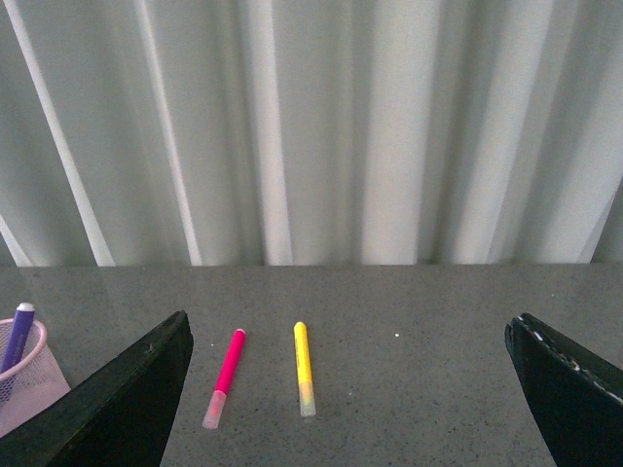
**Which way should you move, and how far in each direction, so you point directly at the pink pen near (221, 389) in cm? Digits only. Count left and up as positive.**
(10.8, -28.4)

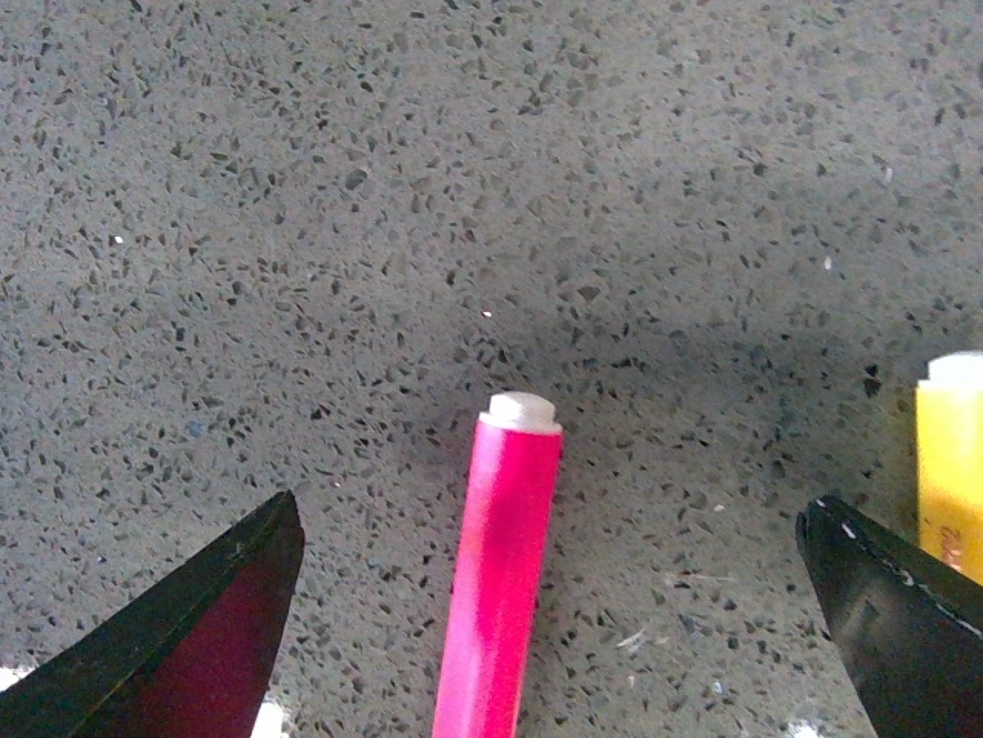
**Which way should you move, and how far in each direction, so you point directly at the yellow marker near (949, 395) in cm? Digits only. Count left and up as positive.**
(-6.7, 1.7)

